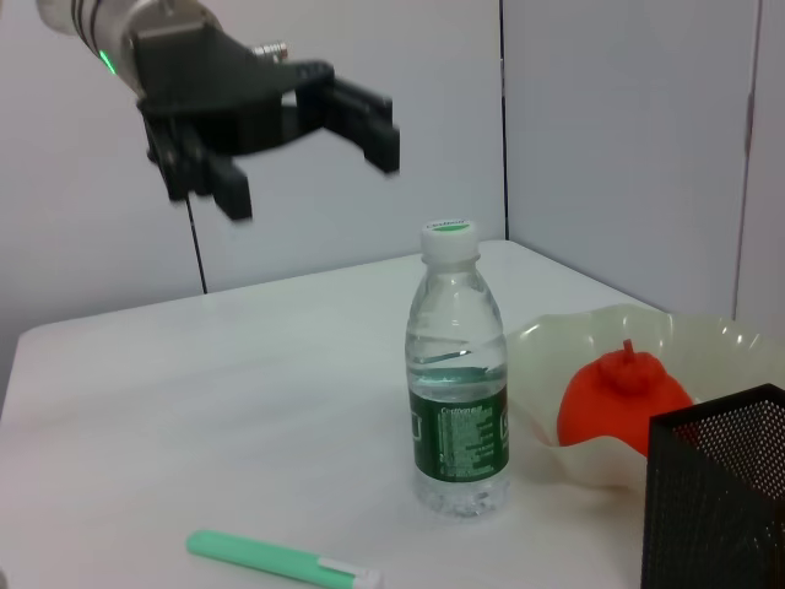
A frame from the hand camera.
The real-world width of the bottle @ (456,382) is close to 5.8 cm.
